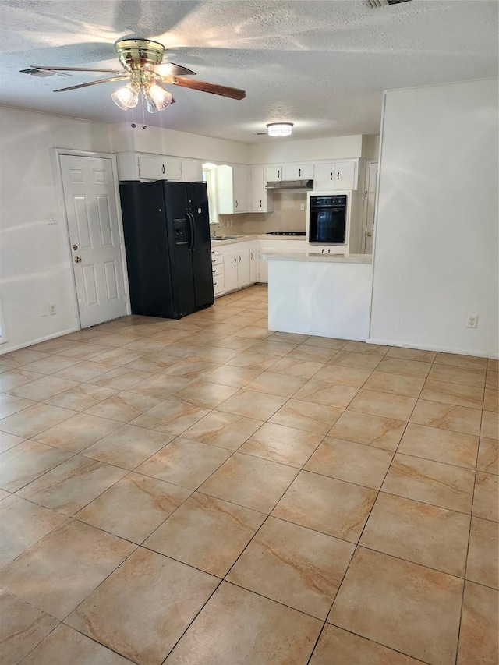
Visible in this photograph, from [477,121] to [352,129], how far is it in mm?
2575

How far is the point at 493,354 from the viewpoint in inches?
160

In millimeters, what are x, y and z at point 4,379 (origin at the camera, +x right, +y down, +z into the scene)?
(-2173, 415, 3832)

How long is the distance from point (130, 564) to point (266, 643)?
666mm

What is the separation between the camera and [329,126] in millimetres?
5750

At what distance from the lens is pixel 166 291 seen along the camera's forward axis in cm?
566

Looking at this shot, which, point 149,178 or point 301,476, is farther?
point 149,178

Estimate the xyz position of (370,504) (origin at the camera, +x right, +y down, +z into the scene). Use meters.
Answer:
(0.60, 0.86, 2.15)

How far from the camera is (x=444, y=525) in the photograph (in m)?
2.01

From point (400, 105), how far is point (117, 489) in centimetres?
388

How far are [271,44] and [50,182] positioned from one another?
309 centimetres

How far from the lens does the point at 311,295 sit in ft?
15.6

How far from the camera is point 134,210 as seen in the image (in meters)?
5.58

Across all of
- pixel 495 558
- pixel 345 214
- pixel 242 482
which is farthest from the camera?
pixel 345 214

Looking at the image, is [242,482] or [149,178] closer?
[242,482]

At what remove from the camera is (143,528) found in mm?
2033

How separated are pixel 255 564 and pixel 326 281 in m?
3.29

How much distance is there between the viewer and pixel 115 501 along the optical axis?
7.29 feet

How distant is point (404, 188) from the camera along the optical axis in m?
4.05

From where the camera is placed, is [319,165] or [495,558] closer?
[495,558]

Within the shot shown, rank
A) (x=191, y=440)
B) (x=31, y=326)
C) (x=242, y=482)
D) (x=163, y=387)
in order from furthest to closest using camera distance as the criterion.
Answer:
1. (x=31, y=326)
2. (x=163, y=387)
3. (x=191, y=440)
4. (x=242, y=482)

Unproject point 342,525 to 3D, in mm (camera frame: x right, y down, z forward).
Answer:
(436, 904, 2021)

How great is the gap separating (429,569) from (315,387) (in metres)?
1.82
